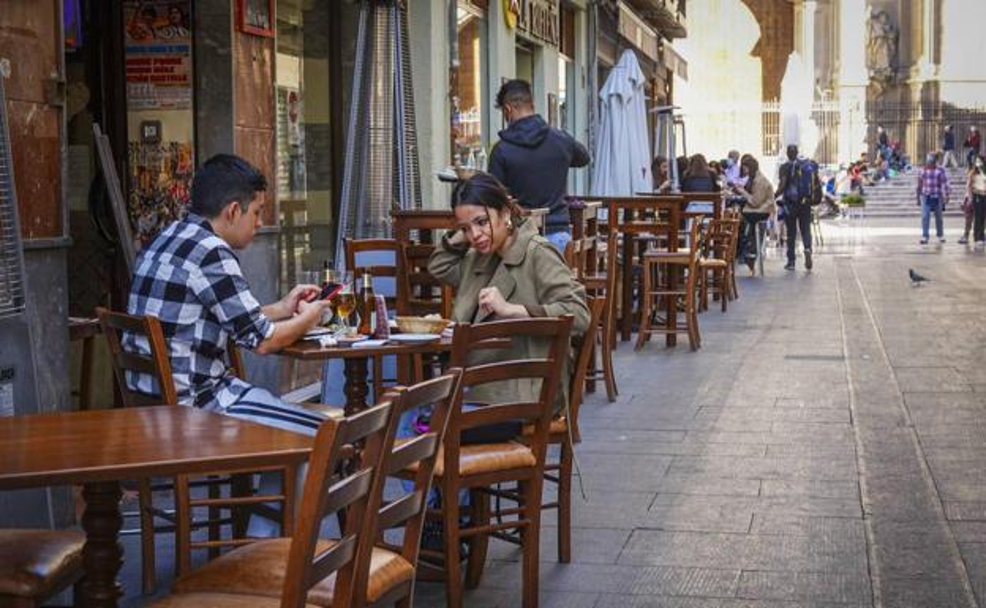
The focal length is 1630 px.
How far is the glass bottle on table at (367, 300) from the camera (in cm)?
646.9
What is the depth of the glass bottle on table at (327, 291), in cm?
652.0
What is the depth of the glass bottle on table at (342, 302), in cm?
646.5
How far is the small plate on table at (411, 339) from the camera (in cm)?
623.8
